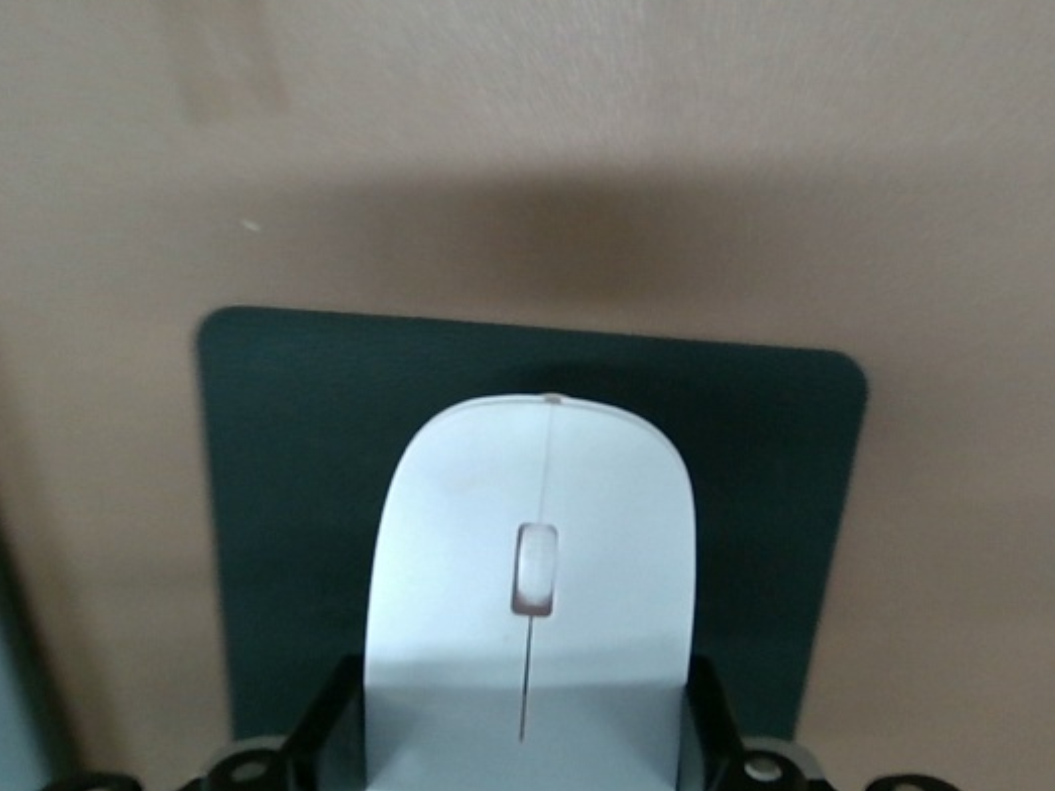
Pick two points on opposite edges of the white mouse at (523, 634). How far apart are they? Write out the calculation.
Actual size ≈ 5.8 cm
Opposite edges: (368, 634), (690, 634)
Apparent size = 690 - 368 = 322 px
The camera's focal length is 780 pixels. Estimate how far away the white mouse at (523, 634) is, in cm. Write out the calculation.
Distance from the camera = focal length × actual size / apparent size = 780 × 5.8 / 322 = 14.0 cm
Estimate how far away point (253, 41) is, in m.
0.16
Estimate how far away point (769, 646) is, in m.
0.21
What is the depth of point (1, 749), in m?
0.21
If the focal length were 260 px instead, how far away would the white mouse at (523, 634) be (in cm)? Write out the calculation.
Distance from the camera = focal length × actual size / apparent size = 260 × 5.8 / 322 = 4.7 cm
